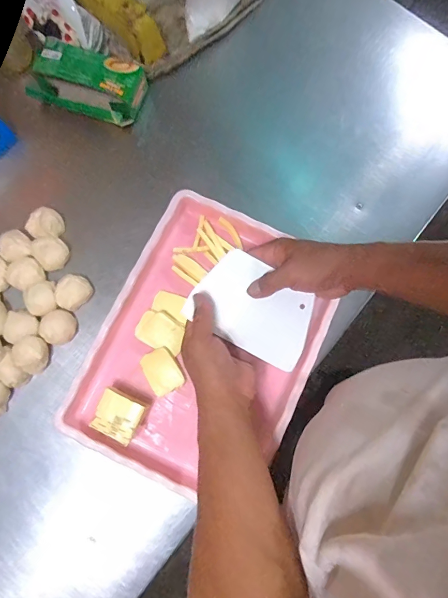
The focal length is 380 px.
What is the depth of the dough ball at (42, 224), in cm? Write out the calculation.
Edges: (24, 226), (65, 226)
Actual size ≈ 6.0 cm
Apparent size = 65 − 24 = 41 px
Distance from the camera = focal length × actual size / apparent size = 380 × 6.0 / 41 = 55.6 cm
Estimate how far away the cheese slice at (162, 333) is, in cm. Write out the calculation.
Edges: (136, 326), (181, 342)
Actual size ≈ 6.7 cm
Apparent size = √((181 − 136)² + (342 − 326)²) = 48 px
Distance from the camera = focal length × actual size / apparent size = 380 × 6.7 / 48 = 53.0 cm
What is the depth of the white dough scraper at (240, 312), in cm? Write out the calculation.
Edges: (190, 291), (302, 352)
Actual size ≈ 15.5 cm
Apparent size = √((302 − 190)² + (352 − 291)²) = 128 px
Distance from the camera = focal length × actual size / apparent size = 380 × 15.5 / 128 = 46.0 cm
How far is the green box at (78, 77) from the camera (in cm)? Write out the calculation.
Edges: (32, 64), (144, 98)
Actual size ≈ 17.9 cm
Apparent size = √((144 − 32)² + (98 − 64)²) = 117 px
Distance from the camera = focal length × actual size / apparent size = 380 × 17.9 / 117 = 58.1 cm
